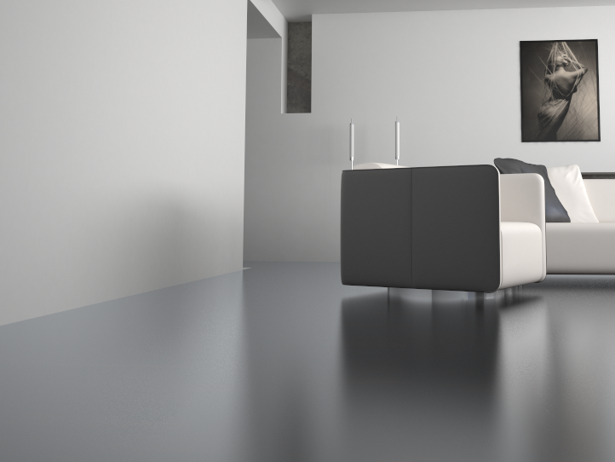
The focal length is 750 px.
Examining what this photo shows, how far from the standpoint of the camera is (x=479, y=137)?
720cm

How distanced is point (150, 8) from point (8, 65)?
147 centimetres

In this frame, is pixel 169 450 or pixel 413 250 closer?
pixel 169 450

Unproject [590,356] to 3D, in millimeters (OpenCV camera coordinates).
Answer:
(800, 354, 2120)

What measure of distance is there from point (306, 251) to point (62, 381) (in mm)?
5691

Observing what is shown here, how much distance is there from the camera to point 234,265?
5.94 m

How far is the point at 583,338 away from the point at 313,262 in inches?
198

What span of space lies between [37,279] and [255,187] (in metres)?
4.60

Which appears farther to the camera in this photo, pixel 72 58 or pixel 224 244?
pixel 224 244

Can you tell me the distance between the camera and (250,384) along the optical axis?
1799 mm

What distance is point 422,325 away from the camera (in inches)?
110

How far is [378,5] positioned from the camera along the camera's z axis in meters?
7.13

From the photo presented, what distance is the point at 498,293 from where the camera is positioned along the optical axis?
12.8 feet

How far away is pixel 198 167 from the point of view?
5.02 meters

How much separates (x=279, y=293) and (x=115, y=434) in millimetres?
2690

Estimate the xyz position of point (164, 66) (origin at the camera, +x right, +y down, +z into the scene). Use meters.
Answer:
(-0.83, -0.96, 4.36)

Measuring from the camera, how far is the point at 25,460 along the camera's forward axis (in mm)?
1248

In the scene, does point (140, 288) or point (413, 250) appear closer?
point (413, 250)

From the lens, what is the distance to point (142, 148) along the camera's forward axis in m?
4.08

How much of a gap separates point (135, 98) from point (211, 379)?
2454 mm

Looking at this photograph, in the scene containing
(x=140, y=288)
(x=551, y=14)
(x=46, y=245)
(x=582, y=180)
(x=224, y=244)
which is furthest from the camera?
(x=551, y=14)

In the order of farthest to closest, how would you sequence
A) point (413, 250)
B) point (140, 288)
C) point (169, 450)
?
point (140, 288)
point (413, 250)
point (169, 450)

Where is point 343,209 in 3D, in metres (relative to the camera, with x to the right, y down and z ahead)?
(0.19, -0.12, 4.02)
